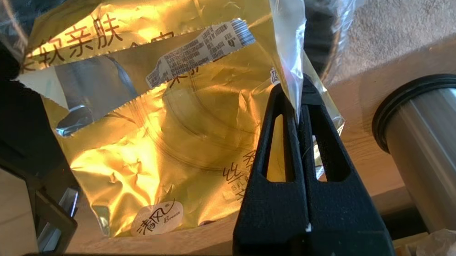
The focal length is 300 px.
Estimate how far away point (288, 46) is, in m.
0.11
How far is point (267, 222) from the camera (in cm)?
7.3
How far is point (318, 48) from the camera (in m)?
0.18
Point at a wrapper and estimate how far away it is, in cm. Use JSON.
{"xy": [190, 24], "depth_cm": 10.9}
